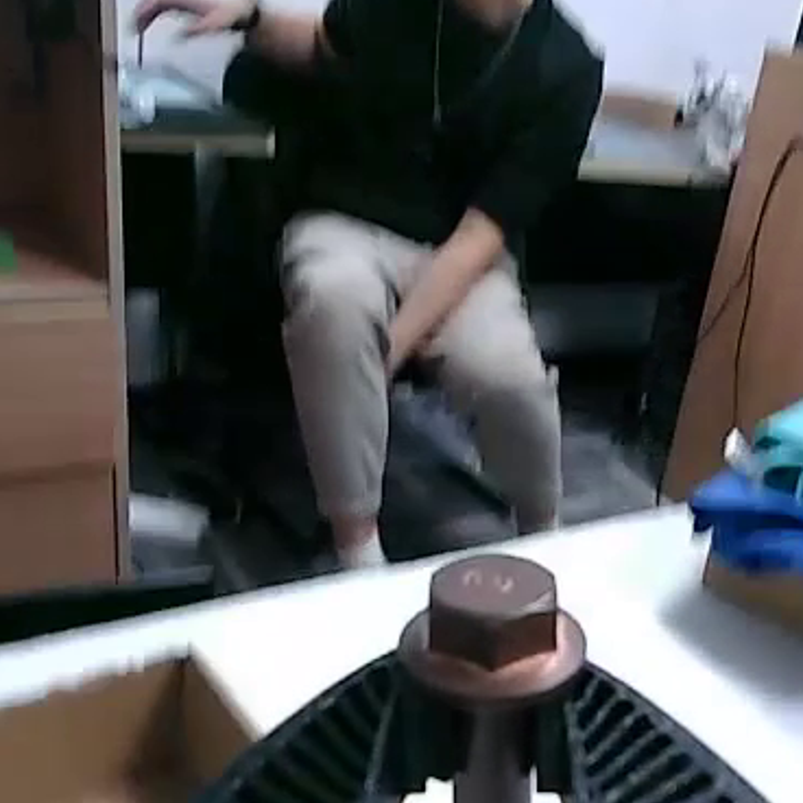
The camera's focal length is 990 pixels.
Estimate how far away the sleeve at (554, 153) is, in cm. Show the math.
True size ≈ 10.3 cm
Opposite edges: (520, 127), (577, 172)
Size in the image = √((577 - 520)² + (172 - 127)²) = 73 px
Distance = focal length · true size / size in the image = 990 · 10.3 / 73 = 139.7 cm
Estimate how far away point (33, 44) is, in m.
0.922
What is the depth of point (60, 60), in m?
0.951
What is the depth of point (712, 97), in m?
1.765
